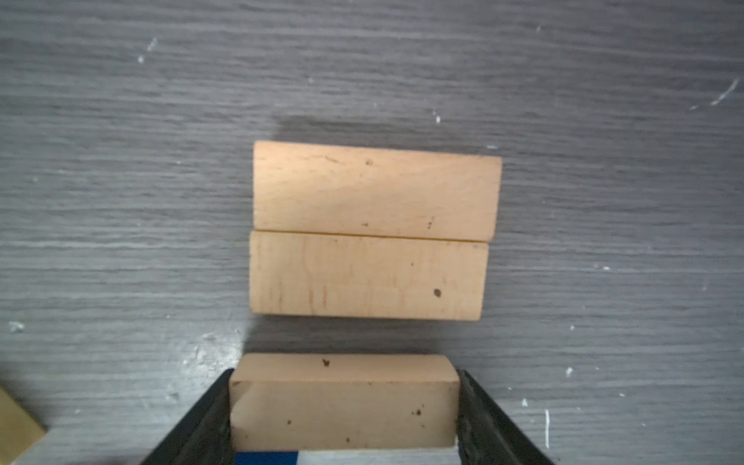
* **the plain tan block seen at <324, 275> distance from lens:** 3 inches.
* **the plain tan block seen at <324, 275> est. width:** 1 inch.
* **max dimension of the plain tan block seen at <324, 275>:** 3 inches.
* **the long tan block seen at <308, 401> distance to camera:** 3 inches.
